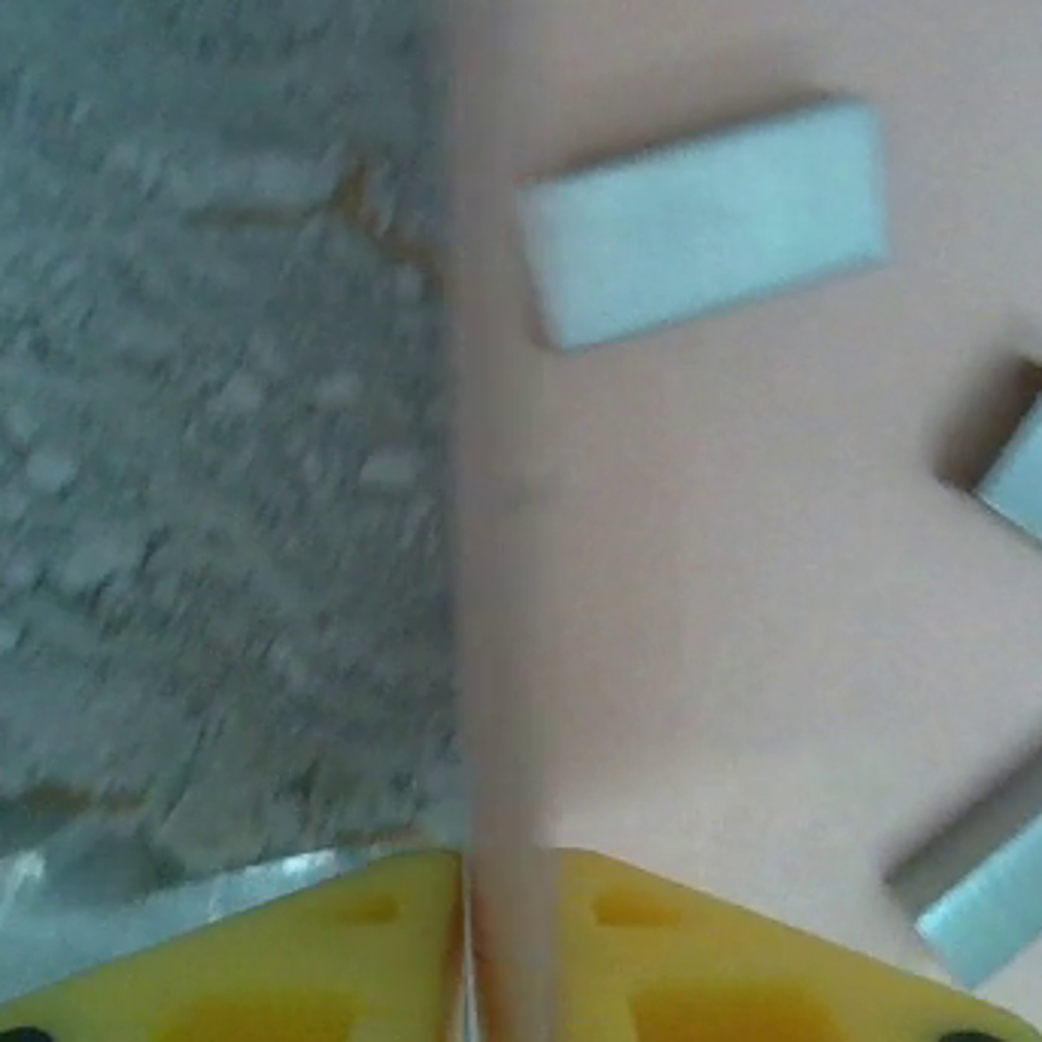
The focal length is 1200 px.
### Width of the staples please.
1.2 centimeters

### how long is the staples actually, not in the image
2.7 centimeters

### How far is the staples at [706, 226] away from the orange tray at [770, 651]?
3.8 centimeters

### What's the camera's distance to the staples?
8.6 centimeters

